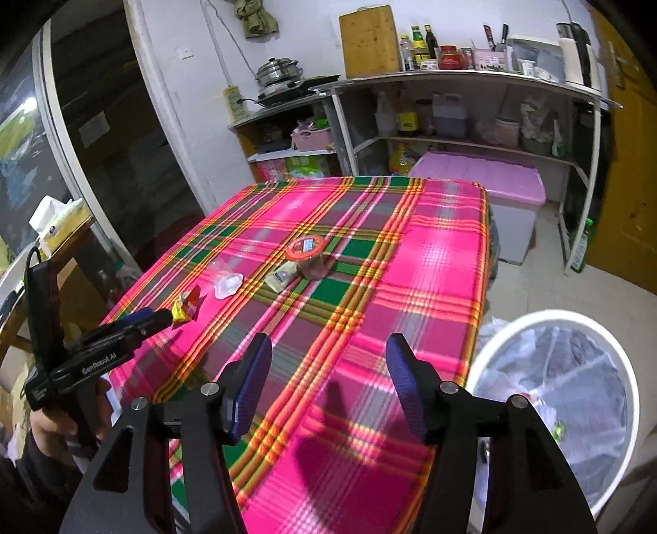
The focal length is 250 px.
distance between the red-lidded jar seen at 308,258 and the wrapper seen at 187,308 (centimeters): 17.4
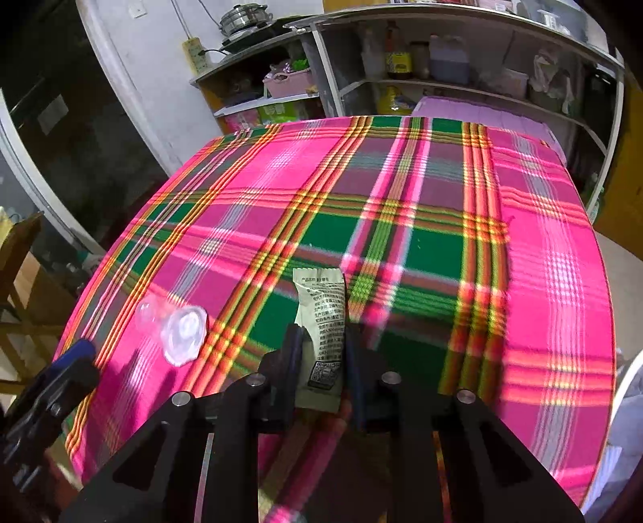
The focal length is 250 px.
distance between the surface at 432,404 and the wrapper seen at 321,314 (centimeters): 7.0
